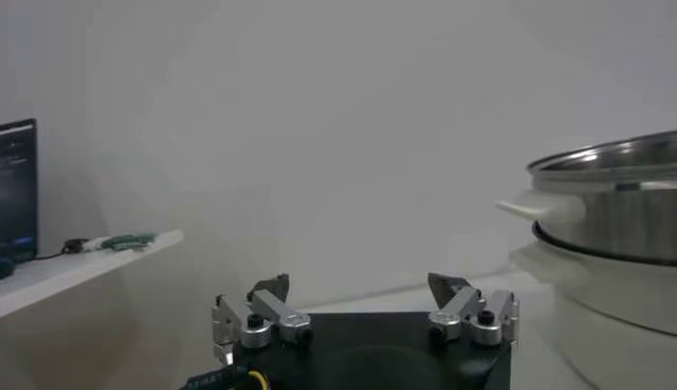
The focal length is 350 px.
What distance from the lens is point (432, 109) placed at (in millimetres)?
636

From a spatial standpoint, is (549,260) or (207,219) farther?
(207,219)

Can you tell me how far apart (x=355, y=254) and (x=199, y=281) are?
1.075ft

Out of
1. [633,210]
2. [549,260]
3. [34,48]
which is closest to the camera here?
[633,210]

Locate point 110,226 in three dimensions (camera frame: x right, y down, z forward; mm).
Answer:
(-478, 58, 711)

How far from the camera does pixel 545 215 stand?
0.306m

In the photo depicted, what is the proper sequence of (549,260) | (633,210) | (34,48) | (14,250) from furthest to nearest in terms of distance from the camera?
(34,48) → (14,250) → (549,260) → (633,210)

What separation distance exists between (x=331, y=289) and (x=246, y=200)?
0.798ft

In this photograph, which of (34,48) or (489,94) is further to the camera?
(34,48)

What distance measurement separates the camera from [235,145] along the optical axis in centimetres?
67.1

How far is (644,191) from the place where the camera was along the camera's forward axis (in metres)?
0.248

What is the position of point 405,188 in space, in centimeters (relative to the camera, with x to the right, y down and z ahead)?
(12.1, -1.9, 65.8)

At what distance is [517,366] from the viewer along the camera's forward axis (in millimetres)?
397

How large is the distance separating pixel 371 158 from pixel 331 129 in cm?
9.3

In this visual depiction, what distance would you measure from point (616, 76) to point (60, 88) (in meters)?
1.043

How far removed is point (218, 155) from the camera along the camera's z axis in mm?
676

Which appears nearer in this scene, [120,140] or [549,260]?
[549,260]

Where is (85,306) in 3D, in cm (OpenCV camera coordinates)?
(-55.1, 23.2, 73.8)

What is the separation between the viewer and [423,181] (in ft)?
2.147

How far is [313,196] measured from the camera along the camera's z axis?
67.3 cm

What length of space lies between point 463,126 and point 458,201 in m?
0.139

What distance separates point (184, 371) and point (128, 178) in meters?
0.423

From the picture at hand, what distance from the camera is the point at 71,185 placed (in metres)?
0.707
